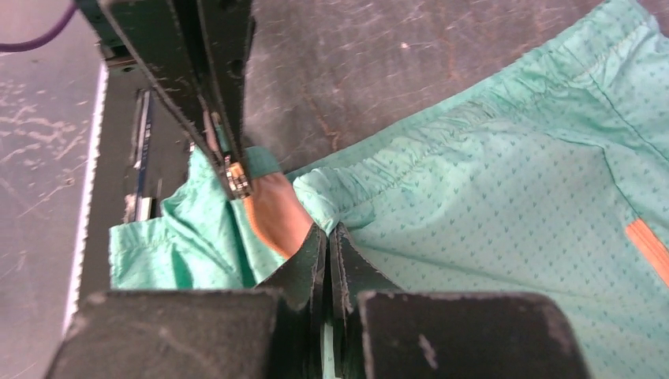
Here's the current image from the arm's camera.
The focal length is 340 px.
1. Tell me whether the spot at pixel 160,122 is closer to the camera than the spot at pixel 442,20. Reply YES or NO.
NO
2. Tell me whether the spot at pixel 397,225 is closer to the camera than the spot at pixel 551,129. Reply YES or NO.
YES
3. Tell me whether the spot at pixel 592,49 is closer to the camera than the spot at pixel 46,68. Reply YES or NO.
YES
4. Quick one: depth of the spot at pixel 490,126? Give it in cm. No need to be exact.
about 19cm
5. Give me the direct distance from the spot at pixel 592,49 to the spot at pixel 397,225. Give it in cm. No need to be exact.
about 16cm
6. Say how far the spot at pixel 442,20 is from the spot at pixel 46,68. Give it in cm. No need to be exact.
about 40cm
